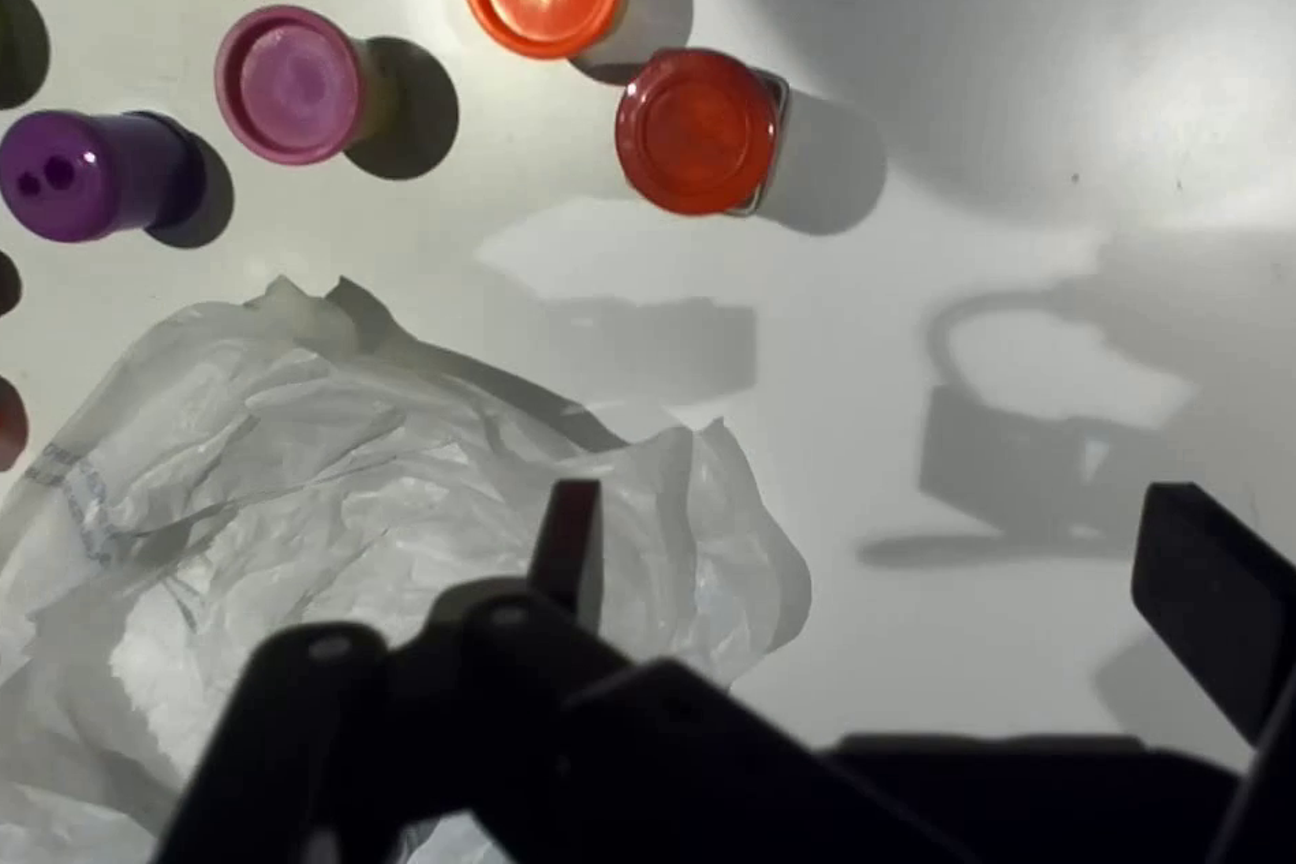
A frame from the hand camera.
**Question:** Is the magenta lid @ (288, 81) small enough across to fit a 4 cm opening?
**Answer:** no

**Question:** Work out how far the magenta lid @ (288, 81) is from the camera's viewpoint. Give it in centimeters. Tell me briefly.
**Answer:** About 33.3 cm.

